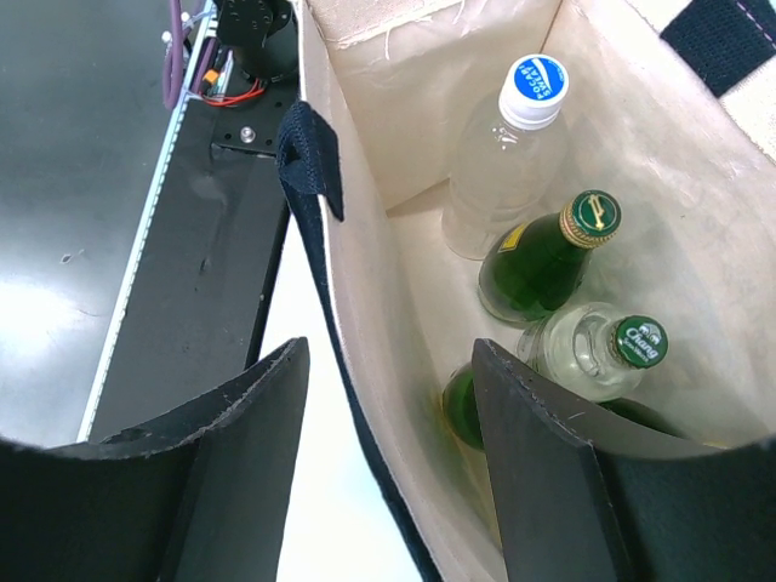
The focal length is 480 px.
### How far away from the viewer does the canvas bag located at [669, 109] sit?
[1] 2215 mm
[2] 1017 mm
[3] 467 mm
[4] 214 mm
4

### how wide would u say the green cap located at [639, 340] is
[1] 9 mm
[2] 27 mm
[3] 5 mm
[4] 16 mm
2

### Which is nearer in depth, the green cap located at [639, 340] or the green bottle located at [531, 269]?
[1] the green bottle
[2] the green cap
2

